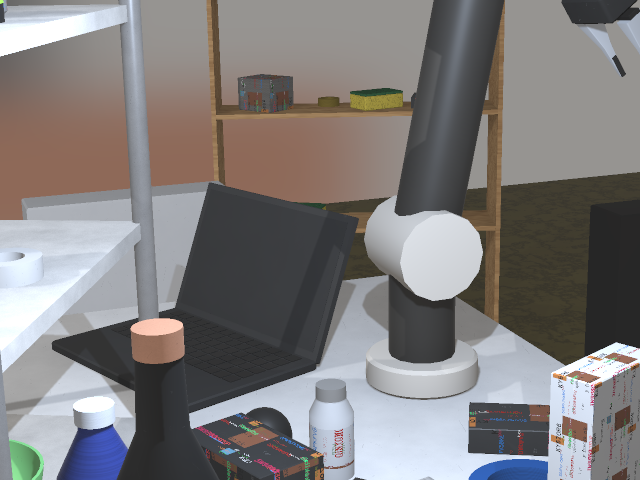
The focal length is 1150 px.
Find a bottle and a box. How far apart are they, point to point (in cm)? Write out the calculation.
Bottle: pixel (333, 429), depth ≈ 110.3 cm
Box: pixel (508, 429), depth ≈ 116.4 cm
Gap in the image plane ≈ 17.9 cm
Depth gap = 116.4 − 110.3 = 6.1 cm
Distance = √(gap in the image plane² + depth gap²) = √(17.9² + 6.1²) = 18.9 cm
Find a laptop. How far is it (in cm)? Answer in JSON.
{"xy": [242, 298], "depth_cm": 152.2}
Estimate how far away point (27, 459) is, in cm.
104.6
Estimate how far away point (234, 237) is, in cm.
155.8
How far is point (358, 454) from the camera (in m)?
1.18
